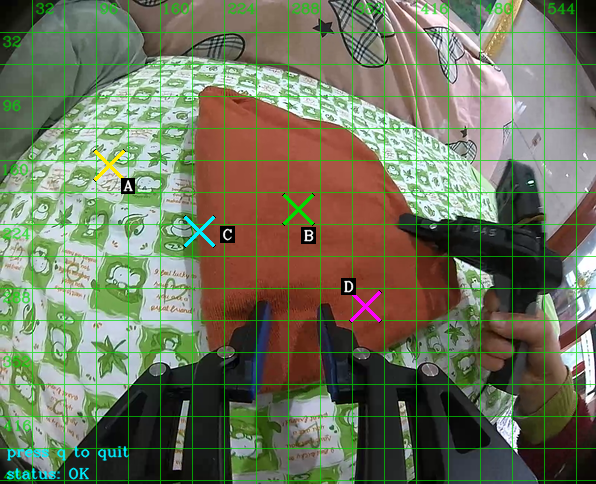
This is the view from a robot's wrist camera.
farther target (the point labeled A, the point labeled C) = the point labeled A
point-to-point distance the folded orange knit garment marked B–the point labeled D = 86 mm
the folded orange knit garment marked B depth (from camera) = 171 mm
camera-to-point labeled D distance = 151 mm
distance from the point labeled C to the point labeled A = 150 mm
